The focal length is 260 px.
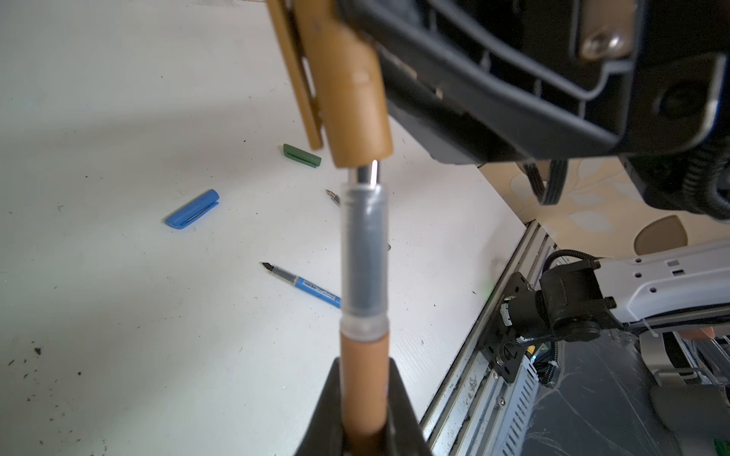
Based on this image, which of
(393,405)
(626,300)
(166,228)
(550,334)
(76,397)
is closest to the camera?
(393,405)

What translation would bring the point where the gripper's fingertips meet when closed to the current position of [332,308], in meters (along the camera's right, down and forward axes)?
(-0.038, 0.042, 0.217)

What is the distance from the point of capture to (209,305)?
25.6cm

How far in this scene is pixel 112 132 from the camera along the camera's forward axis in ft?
0.940

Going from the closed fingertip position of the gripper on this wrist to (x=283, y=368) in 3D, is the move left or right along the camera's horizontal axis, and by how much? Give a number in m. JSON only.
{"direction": "left", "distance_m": 0.082}

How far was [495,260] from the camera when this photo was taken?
0.499 metres

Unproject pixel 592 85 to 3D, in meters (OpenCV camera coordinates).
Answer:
(0.055, -0.032, 0.061)

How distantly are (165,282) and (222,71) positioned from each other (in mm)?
317

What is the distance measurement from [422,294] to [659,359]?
1.938 ft

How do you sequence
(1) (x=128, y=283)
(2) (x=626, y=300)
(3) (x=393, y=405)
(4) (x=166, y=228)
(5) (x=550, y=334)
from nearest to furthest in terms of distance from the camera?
(3) (x=393, y=405)
(1) (x=128, y=283)
(4) (x=166, y=228)
(2) (x=626, y=300)
(5) (x=550, y=334)

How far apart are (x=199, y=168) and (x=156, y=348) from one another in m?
0.190

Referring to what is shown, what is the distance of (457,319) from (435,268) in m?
0.078

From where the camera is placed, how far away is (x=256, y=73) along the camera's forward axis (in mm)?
428

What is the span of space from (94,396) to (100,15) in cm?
44.4

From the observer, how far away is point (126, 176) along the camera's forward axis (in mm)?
273

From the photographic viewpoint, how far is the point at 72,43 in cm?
31.1

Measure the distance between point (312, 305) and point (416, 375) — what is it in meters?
0.157

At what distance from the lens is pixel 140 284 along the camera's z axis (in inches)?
9.42

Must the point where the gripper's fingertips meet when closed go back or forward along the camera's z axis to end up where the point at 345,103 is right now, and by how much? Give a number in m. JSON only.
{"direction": "back", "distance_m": 0.045}

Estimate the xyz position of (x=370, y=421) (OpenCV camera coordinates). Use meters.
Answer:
(0.001, 0.043, 0.060)

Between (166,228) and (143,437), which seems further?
(166,228)

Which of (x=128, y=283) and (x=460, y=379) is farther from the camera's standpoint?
(x=460, y=379)

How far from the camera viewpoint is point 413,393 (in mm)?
310

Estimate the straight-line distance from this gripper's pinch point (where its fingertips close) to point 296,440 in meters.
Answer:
0.211

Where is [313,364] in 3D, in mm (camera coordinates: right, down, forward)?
(-55, 139, 275)

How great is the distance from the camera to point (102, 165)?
26.8 centimetres

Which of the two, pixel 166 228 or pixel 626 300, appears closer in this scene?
pixel 166 228
